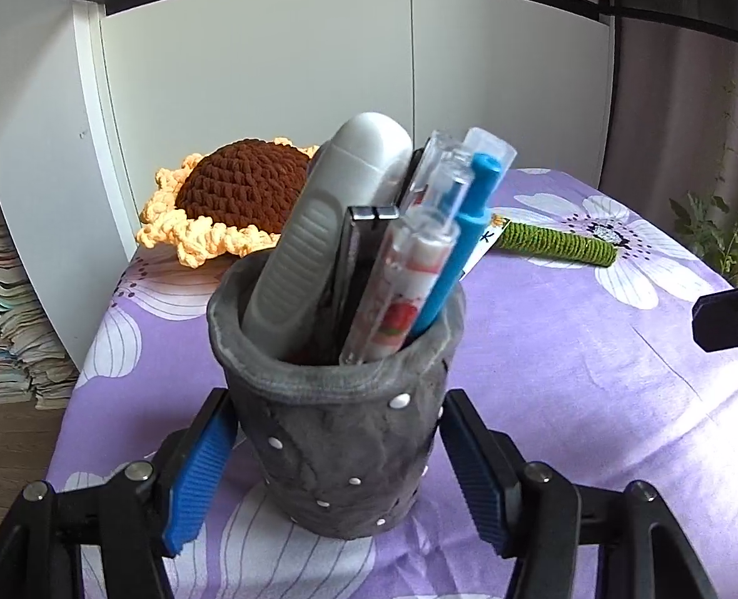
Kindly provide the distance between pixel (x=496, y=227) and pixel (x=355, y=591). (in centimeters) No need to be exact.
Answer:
27 centimeters
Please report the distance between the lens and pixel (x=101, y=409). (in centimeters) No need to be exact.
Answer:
18 centimeters
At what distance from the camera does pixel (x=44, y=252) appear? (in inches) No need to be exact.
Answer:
20 inches
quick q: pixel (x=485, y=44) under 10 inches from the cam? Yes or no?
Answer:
no
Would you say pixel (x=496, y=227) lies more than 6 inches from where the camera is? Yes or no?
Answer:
yes
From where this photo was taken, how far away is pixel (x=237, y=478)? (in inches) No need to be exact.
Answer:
6 inches
